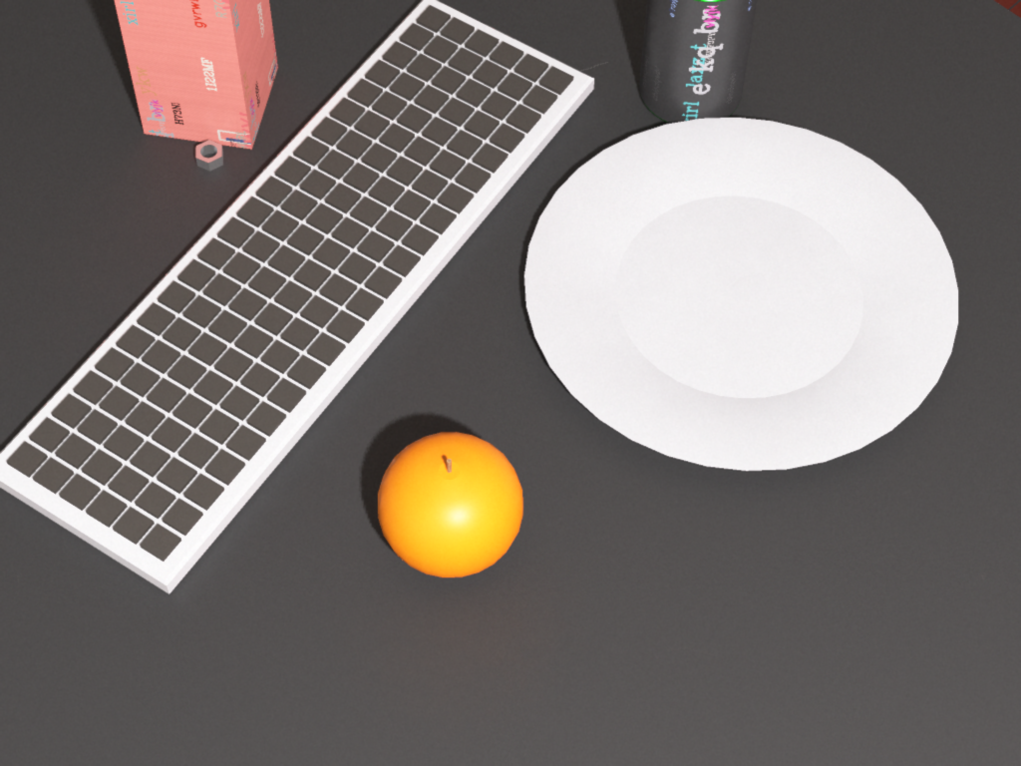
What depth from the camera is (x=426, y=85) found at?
126.4cm

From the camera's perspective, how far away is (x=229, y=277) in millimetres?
1181

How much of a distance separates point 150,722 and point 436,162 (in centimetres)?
39.1

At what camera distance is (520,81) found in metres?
1.263

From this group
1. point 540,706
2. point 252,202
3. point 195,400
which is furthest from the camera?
point 252,202

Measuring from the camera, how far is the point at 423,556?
1.047 metres

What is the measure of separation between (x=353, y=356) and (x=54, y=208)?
0.224m

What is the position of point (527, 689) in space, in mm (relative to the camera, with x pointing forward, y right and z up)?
(1054, 9, -162)

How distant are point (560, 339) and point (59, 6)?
0.426m

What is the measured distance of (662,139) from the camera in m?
1.243

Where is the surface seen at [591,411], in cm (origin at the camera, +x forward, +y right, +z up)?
(113.2, 4.6, -1.6)

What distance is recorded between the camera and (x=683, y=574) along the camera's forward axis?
1.093m

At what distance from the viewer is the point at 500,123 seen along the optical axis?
49.13 inches

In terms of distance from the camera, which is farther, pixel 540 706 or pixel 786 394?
pixel 786 394

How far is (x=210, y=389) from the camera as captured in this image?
1135 mm

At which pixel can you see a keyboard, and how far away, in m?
(288, 292), 1.172 m

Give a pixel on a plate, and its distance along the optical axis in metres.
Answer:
(741,293), 1.190 metres

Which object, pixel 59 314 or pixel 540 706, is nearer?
pixel 540 706

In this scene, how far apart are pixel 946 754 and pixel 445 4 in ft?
1.945
